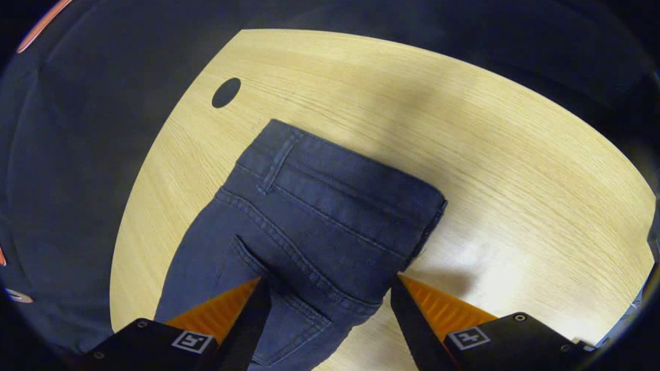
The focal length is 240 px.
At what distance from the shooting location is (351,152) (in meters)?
0.181

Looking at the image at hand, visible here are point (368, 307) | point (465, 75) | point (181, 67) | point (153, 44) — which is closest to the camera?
point (368, 307)

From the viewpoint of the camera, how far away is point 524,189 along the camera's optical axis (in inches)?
5.09

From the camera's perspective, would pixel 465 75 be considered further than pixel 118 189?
No

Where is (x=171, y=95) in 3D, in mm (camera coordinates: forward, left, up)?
(315, 271, 175)

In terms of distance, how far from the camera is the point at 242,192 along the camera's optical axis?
20.6 cm

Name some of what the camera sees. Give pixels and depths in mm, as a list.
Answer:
- wooden table (514, 155): 138 mm

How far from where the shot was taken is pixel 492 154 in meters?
0.146

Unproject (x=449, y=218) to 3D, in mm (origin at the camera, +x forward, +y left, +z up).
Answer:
(149, -83, -26)

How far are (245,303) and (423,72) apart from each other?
0.245m

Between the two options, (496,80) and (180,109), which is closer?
(496,80)

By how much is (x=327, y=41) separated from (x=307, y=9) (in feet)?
0.834

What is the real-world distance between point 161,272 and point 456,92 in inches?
16.94

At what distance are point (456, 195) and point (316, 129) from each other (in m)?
0.133

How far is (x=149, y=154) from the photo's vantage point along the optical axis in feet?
1.093

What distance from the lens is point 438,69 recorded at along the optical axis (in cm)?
18.2

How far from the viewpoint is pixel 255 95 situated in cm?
25.5

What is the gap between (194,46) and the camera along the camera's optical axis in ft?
0.925
